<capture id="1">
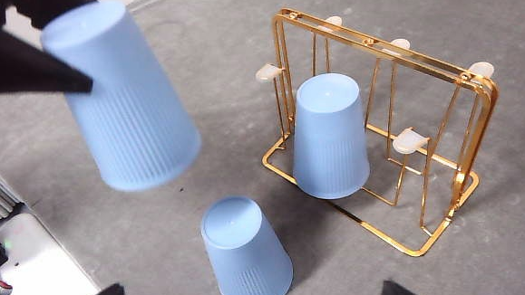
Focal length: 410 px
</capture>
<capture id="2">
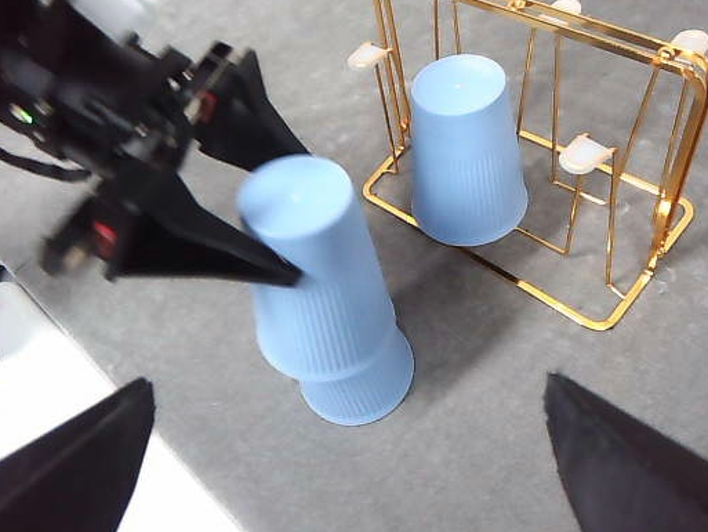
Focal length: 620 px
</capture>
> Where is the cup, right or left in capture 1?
left
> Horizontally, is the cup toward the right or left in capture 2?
right
